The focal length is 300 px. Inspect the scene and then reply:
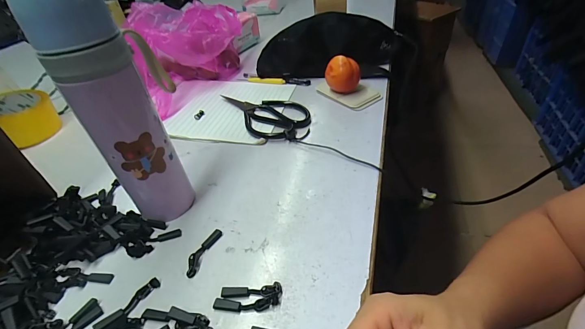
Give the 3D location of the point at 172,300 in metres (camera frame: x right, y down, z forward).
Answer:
(-0.108, 0.123, 0.270)

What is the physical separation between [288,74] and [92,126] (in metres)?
0.374

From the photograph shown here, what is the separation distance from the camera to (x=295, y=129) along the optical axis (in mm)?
453

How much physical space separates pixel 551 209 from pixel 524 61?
84.98 inches

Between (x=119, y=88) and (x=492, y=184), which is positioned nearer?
(x=119, y=88)

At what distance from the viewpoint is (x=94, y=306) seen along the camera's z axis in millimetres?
270

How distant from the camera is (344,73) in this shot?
47.4cm

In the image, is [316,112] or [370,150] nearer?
[370,150]

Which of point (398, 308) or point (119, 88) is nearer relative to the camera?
point (398, 308)

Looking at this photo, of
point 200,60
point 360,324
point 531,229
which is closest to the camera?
point 360,324

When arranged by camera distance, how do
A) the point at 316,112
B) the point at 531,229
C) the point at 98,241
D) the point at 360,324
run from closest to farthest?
the point at 360,324
the point at 531,229
the point at 98,241
the point at 316,112

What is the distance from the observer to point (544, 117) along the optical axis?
1.550 metres

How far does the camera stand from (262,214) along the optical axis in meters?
0.339

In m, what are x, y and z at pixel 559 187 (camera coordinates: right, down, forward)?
(1.186, 0.102, 1.328)

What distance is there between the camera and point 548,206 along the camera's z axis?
0.990ft

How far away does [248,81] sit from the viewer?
0.589 metres

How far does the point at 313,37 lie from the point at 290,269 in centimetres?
44.1

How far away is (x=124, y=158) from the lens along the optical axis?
0.280 meters

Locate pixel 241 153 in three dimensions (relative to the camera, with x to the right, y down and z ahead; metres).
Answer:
(-0.072, -0.016, 0.427)

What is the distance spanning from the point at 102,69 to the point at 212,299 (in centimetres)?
21.4

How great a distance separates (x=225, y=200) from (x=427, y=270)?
1.014 meters

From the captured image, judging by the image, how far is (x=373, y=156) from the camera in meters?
0.385

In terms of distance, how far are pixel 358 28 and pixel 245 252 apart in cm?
46.5
